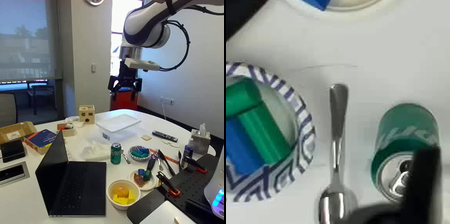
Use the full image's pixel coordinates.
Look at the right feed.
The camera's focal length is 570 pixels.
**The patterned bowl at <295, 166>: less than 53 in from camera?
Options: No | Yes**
Yes

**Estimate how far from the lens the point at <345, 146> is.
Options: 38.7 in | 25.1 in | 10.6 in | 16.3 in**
25.1 in

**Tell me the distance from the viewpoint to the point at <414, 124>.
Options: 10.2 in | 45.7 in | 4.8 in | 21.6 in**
21.6 in

